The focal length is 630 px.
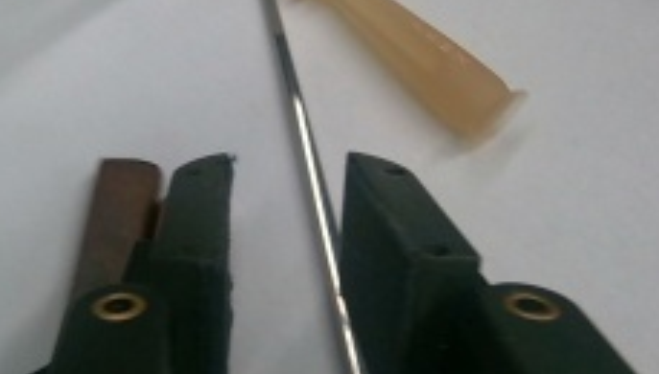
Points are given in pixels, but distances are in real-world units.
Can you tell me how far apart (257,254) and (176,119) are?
4.5cm

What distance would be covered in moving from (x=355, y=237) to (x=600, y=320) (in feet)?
0.30

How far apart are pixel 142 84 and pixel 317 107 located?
51mm

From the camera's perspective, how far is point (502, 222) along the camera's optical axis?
17.3 centimetres

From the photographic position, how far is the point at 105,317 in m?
0.07

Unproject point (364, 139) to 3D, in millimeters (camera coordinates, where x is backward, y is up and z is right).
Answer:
(-178, 13, 9)

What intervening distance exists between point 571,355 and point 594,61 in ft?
0.55

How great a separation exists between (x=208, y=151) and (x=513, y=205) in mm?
83

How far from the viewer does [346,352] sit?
145 millimetres

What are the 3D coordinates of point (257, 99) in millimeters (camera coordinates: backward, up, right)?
(-177, 25, -21)

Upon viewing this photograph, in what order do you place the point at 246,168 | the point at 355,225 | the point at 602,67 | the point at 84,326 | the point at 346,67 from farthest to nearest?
the point at 602,67 > the point at 346,67 > the point at 246,168 > the point at 355,225 > the point at 84,326

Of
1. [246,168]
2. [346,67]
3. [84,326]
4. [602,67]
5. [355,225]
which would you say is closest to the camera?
[84,326]

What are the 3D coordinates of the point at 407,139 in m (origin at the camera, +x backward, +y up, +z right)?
(-0.181, 0.013, 0.021)

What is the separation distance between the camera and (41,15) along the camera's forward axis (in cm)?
17.8

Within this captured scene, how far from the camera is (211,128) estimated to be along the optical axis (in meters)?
0.17

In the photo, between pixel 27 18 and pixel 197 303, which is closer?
pixel 197 303

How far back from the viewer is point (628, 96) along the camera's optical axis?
0.679 feet

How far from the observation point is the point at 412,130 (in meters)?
0.18

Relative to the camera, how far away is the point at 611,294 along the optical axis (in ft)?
0.55

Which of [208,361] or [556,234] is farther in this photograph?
[556,234]

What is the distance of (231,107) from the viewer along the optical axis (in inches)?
6.84

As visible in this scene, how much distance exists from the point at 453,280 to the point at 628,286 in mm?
110

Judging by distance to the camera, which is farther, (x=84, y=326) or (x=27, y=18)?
(x=27, y=18)
